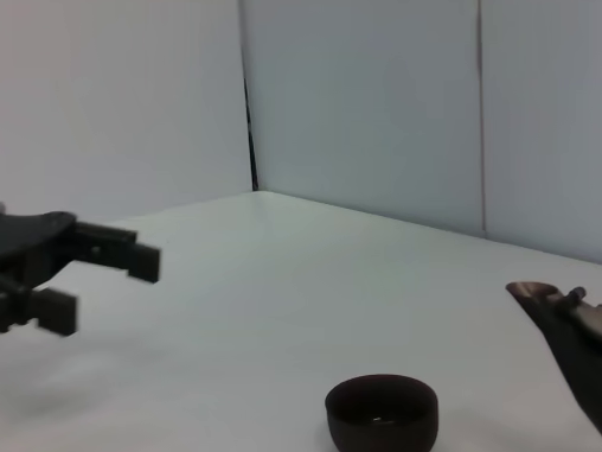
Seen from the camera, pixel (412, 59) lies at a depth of 69.5 cm.
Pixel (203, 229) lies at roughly 79.3 cm from the camera.
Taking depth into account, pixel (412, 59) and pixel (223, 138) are 32.1 cm apart.
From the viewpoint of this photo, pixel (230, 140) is 94.0 cm away.
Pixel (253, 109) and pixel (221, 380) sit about 56.8 cm from each other.
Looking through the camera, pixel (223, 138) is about 93.3 cm away.
